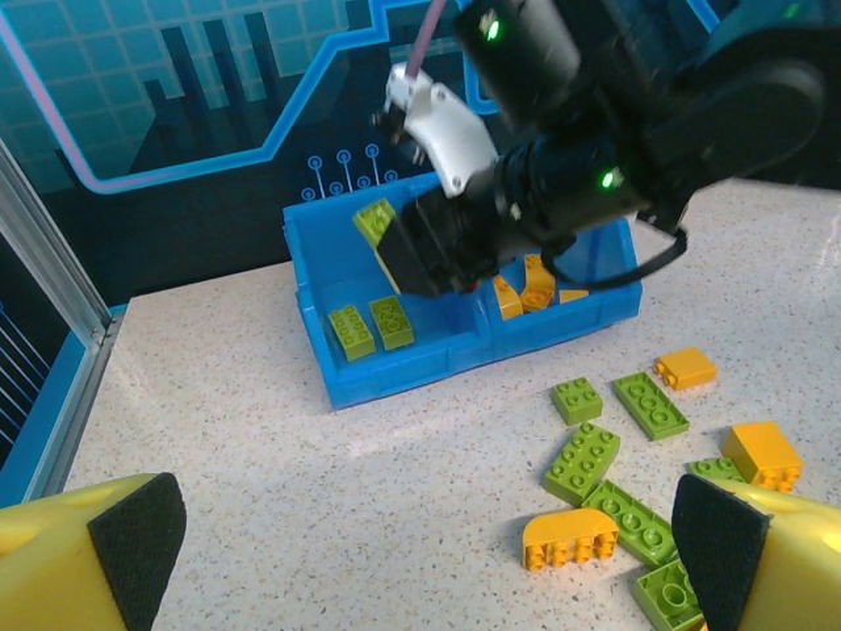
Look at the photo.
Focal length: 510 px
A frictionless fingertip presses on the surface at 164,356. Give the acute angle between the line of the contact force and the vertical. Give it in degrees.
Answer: 0°
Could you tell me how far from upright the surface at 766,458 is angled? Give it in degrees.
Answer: 88°
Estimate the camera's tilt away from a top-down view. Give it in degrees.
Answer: 52°
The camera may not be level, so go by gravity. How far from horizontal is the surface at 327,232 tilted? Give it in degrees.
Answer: 88°
